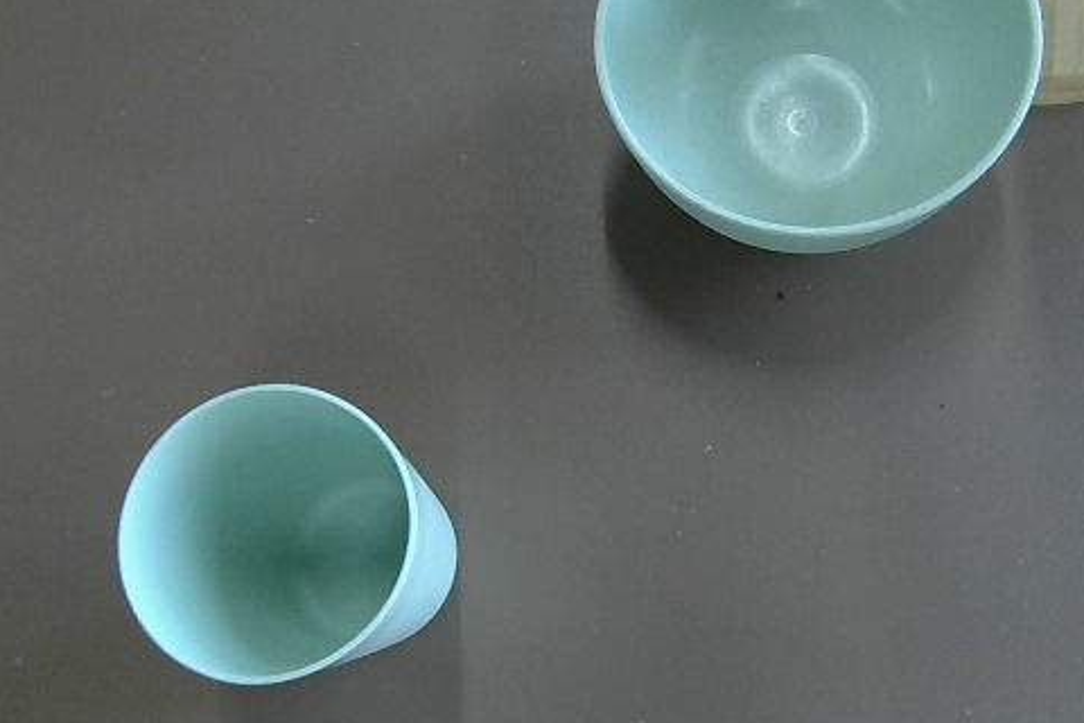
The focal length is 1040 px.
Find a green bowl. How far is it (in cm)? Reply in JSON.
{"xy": [818, 50], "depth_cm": 36.5}
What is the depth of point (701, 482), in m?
0.345
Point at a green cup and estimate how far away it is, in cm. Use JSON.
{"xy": [287, 547], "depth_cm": 34.0}
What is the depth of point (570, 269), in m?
0.364
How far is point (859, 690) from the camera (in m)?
0.327
